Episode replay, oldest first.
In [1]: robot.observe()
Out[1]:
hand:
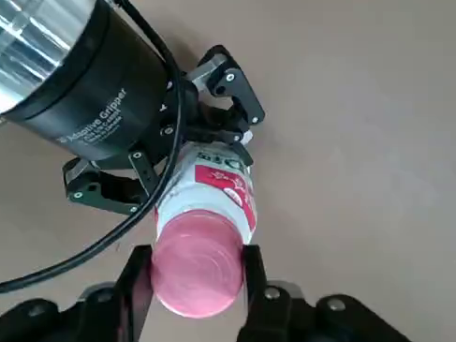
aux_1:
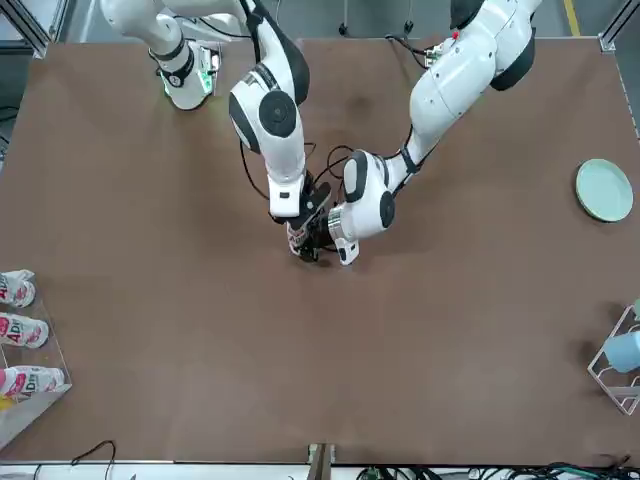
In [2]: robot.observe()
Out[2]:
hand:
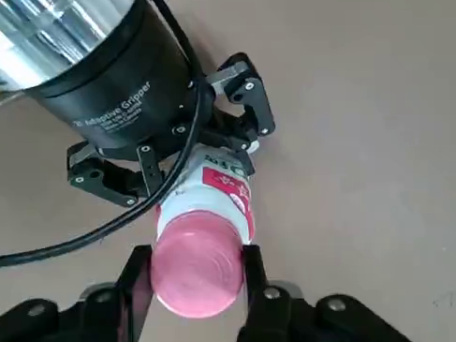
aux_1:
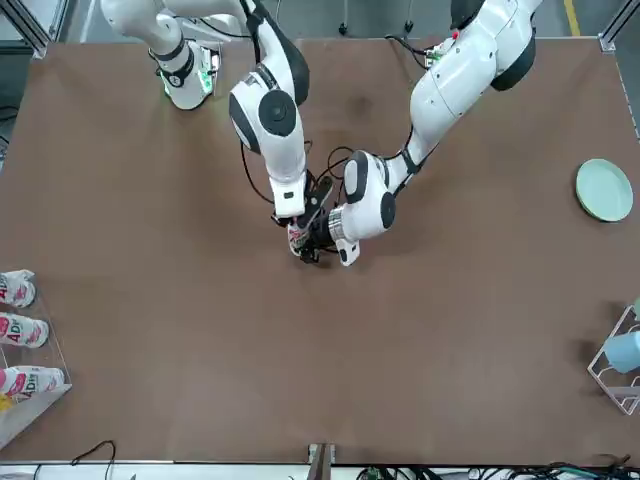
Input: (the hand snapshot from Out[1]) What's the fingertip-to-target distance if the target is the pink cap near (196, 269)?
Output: ~1.3 cm
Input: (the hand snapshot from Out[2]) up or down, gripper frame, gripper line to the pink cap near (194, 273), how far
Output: 0.1 cm down
